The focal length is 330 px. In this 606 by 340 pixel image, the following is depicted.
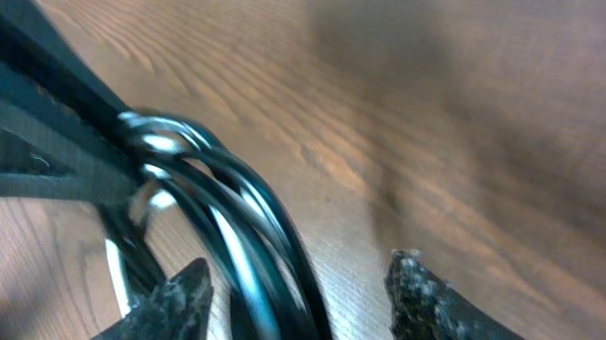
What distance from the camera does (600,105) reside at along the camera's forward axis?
223 millimetres

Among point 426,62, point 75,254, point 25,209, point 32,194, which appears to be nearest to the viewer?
point 32,194

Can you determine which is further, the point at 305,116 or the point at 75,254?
the point at 75,254

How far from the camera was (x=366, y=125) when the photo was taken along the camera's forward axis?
0.919 feet

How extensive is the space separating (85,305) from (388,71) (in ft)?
1.27

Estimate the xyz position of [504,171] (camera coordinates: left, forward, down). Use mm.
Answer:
(-140, 233, 1)

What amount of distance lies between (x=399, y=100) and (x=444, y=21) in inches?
3.13

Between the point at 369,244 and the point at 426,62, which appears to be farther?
the point at 426,62

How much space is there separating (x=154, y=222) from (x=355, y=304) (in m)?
0.22

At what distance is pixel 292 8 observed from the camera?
1.152 feet

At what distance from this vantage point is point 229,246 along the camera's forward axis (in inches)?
3.39

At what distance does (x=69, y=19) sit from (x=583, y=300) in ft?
2.38

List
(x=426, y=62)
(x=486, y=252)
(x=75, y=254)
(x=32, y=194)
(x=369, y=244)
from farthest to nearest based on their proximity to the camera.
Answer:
(x=75, y=254), (x=426, y=62), (x=369, y=244), (x=486, y=252), (x=32, y=194)

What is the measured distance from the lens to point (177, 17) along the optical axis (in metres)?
0.42

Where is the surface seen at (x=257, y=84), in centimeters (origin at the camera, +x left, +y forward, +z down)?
(4.7, 33.8, -8.8)

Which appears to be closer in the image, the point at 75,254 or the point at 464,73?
the point at 464,73

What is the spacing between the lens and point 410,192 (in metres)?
0.25

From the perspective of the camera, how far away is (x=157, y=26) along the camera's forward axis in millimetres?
432

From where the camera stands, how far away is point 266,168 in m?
0.30

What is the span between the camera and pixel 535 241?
0.21 metres

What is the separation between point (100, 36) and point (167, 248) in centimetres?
36.1

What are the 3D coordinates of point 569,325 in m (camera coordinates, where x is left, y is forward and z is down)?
(-0.156, 0.197, 0.091)

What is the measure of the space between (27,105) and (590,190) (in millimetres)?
284
